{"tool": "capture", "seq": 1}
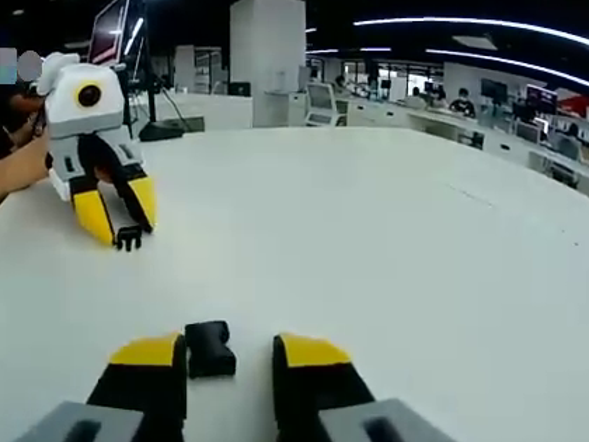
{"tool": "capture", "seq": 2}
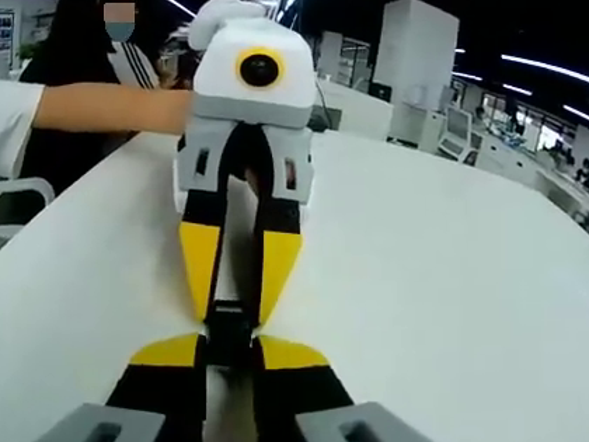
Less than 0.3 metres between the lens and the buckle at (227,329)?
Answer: yes
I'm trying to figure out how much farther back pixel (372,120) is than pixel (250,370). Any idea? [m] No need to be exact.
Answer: roughly 1.9 metres
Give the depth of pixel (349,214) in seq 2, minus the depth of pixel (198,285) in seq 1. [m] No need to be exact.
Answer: 0.1 metres
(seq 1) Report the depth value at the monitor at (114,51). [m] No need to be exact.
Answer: roughly 0.6 metres
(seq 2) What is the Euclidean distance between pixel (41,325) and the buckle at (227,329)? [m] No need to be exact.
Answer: roughly 0.1 metres
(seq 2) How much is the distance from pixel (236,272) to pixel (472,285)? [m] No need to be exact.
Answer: roughly 0.2 metres
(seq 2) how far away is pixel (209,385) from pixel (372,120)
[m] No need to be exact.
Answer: roughly 2.2 metres
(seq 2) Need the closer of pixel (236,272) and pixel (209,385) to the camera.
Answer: pixel (209,385)
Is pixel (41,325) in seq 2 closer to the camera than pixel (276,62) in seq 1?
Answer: yes
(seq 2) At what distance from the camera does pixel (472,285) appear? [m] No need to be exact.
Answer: roughly 0.2 metres
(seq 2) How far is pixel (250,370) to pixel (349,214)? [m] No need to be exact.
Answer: roughly 0.2 metres
